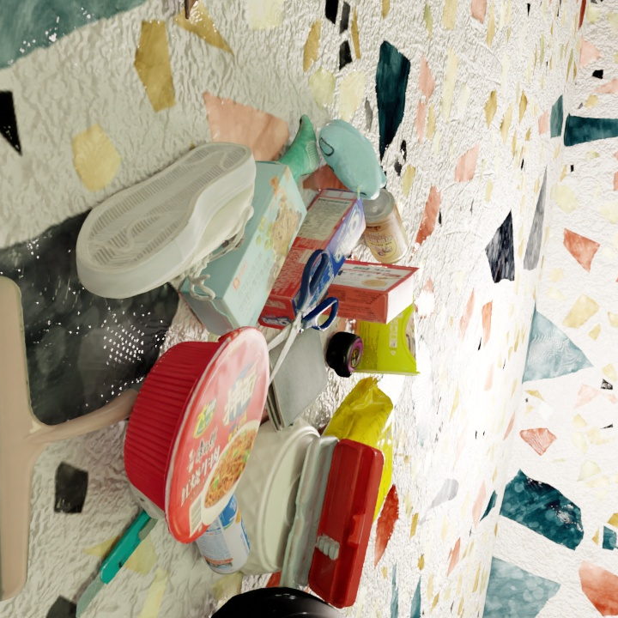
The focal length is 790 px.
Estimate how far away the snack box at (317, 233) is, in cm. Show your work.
Edges: (343, 189), (282, 328)
Physical size ≈ 17.9 cm
Apparent size = √((343 - 282)² + (328 - 189)²) = 152 px
Depth = focal length × physical size / apparent size = 790 × 17.9 / 152 = 93.0 cm
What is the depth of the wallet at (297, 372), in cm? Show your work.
Edges: (314, 327), (278, 429)
Physical size ≈ 13.0 cm
Apparent size = √((314 - 278)² + (429 - 327)²) = 108 px
Depth = focal length × physical size / apparent size = 790 × 13.0 / 108 = 95.1 cm
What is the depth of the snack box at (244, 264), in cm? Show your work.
Edges: (294, 180), (204, 327)
Physical size ≈ 17.4 cm
Apparent size = √((294 - 204)² + (327 - 180)²) = 172 px
Depth = focal length × physical size / apparent size = 790 × 17.4 / 172 = 79.9 cm
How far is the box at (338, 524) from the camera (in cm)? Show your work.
Edges: (350, 440), (319, 597)
Physical size ≈ 19.6 cm
Apparent size = √((350 - 319)² + (597 - 440)²) = 160 px
Depth = focal length × physical size / apparent size = 790 × 19.6 / 160 = 96.8 cm
